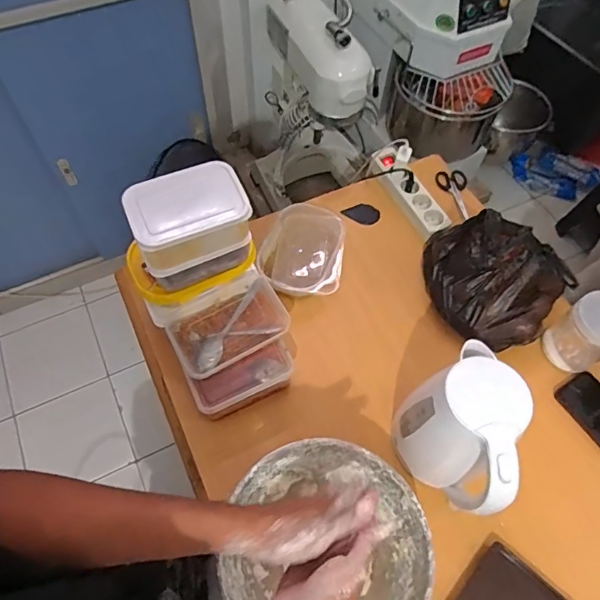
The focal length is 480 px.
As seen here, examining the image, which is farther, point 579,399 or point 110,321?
point 110,321

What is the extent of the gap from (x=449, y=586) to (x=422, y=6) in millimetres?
1417

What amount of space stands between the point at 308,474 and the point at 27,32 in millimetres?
1075

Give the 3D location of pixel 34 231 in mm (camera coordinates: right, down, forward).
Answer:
(-861, -220, 1533)

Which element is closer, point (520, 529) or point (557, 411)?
point (520, 529)

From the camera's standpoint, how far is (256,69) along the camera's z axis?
1667mm

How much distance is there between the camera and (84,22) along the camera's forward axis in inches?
41.95

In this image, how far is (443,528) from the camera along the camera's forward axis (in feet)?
2.31

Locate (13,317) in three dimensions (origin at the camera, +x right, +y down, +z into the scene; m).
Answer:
(-0.987, 0.061, 1.628)

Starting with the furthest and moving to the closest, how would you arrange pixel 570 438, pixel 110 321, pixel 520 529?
pixel 110 321, pixel 570 438, pixel 520 529

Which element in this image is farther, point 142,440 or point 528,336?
point 142,440

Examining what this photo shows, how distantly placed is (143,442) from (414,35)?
1475mm

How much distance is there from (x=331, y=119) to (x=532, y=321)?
839 millimetres

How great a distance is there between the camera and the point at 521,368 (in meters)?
0.82

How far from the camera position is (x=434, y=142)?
1.64 m

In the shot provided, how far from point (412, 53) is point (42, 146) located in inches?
44.23

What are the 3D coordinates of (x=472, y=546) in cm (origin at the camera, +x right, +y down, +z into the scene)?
(24.6, 35.3, 69.0)

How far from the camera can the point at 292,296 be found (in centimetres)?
86.0

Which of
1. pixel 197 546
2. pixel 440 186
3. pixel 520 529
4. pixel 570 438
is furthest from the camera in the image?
pixel 440 186

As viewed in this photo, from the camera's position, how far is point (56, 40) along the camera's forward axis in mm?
1073

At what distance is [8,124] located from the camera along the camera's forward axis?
124.5 cm

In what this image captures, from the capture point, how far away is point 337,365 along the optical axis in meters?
0.83

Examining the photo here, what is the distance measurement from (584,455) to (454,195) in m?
0.55
